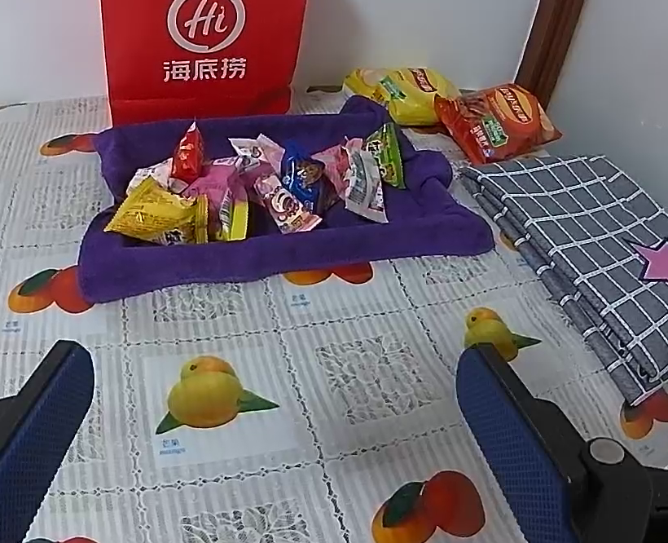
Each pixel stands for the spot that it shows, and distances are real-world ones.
Between the spot at (186, 99) and the spot at (622, 112), the distance is 25.9 in.
The distance from the camera to the spot at (622, 112) is 26.7 in.
The spot at (186, 99) lies at roughly 21.3 in from the camera.
